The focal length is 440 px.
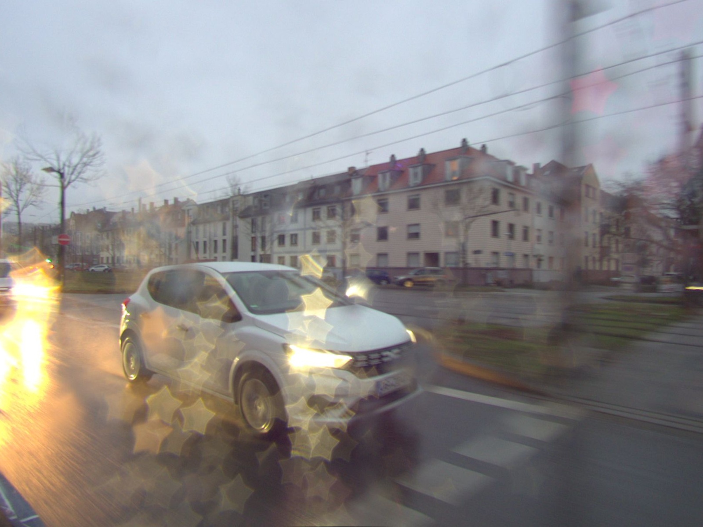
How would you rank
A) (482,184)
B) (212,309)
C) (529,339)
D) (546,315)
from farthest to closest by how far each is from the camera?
(482,184), (546,315), (529,339), (212,309)

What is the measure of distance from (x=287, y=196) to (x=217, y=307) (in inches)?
2329

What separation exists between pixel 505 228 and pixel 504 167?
6.19 m

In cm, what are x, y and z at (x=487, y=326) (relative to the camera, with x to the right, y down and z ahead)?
(283, 127, 924)

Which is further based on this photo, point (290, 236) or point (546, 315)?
point (290, 236)

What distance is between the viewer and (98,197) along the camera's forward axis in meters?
23.4

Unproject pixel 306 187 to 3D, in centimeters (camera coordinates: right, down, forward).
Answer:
(-675, -1103, 6495)

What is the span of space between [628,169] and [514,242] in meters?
20.2

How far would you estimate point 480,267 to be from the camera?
41262 millimetres

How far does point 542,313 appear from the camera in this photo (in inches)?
520

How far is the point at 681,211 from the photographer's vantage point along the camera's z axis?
47.4 ft

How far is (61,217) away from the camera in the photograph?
80.7 feet

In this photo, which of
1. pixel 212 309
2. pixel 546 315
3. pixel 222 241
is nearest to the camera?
pixel 212 309

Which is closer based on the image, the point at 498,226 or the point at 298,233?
the point at 498,226

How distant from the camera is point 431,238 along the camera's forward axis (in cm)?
4489

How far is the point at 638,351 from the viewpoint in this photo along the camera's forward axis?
280 inches

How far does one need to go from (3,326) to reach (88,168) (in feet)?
44.8

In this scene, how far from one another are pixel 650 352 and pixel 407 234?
40389 millimetres

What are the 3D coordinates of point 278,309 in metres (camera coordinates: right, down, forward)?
(-0.79, 0.49, 4.76)

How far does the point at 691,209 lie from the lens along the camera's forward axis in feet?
47.0

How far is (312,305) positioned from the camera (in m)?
5.30

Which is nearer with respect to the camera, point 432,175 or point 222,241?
point 432,175

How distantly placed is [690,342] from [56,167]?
86.8ft
